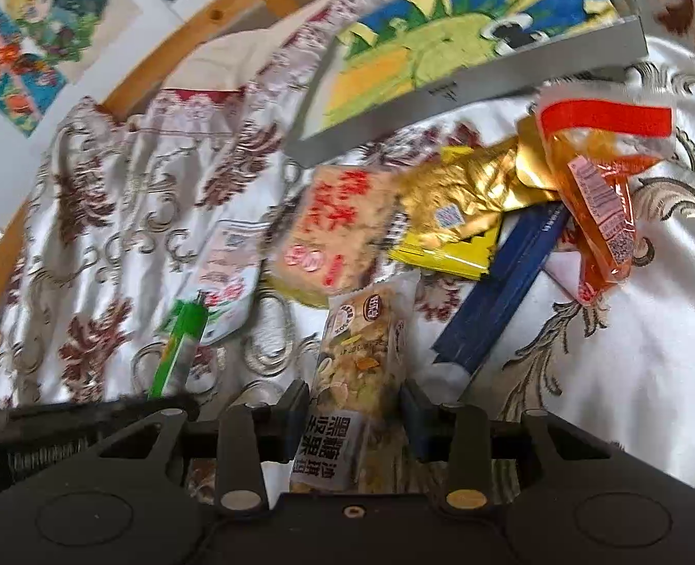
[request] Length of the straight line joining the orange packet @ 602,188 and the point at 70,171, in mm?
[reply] 728 mm or so.
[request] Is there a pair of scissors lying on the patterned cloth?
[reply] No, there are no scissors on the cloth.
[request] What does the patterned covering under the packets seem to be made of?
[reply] Woven fabric
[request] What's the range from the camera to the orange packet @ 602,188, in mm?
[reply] Close to 144 mm.
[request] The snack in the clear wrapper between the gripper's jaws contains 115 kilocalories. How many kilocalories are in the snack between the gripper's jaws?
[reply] The snack contains 115 kilocalories.
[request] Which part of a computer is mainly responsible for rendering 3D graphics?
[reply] The graphics processor (GPU)
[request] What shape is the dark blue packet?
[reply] The dark blue packet is a long, narrow rectangle.
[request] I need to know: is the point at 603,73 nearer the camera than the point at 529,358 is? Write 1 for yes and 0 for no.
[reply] 0
